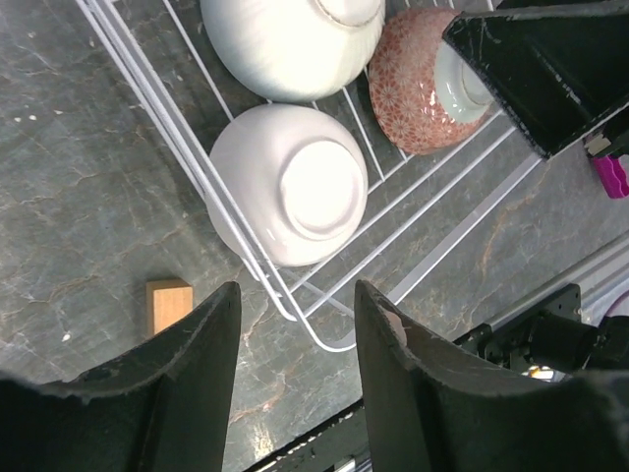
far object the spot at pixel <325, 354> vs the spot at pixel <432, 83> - the spot at pixel <325, 354>
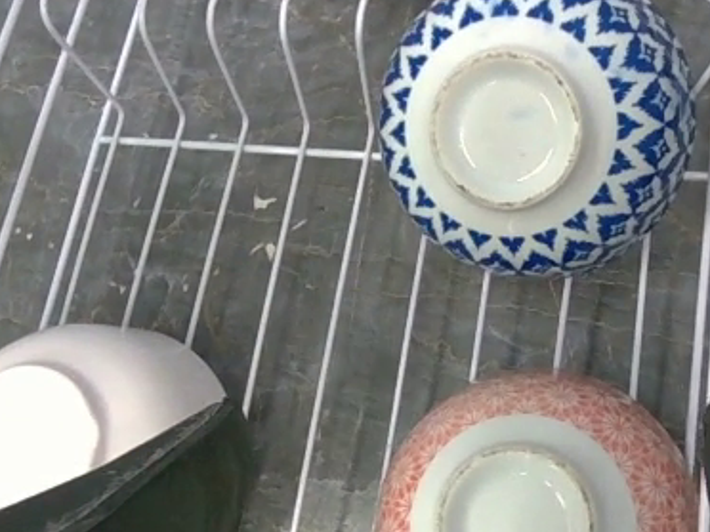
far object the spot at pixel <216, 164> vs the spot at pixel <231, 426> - the spot at pixel <216, 164>
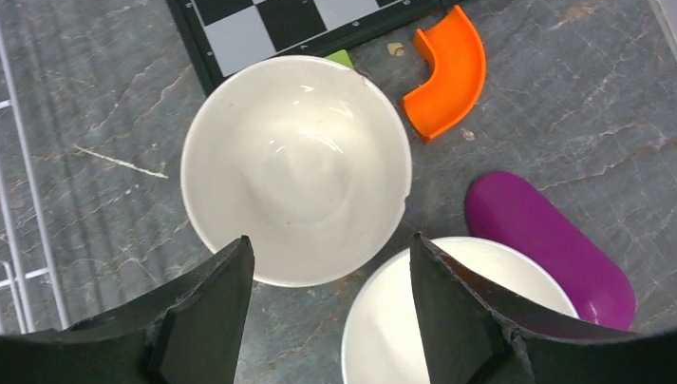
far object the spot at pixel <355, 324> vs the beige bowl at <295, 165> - the beige bowl at <295, 165>
